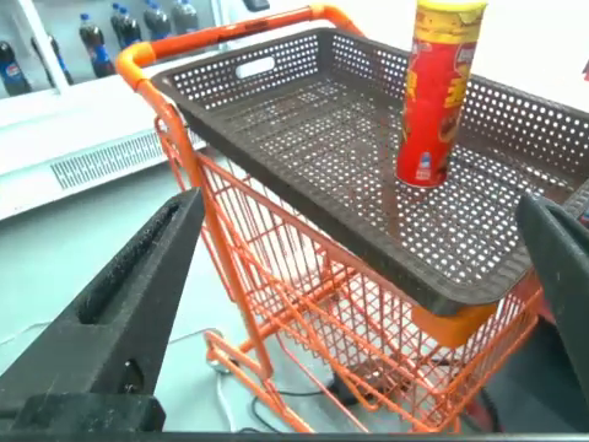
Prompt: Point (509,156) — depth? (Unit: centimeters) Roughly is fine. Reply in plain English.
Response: From the viewpoint of this photo, point (509,156) is 50 cm away.

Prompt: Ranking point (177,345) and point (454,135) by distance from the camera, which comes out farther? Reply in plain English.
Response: From the camera's viewpoint, the farther of point (177,345) and point (454,135) is point (177,345).

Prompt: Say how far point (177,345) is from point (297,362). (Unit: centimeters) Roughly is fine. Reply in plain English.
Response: The Euclidean distance from point (177,345) to point (297,362) measures 38 cm.

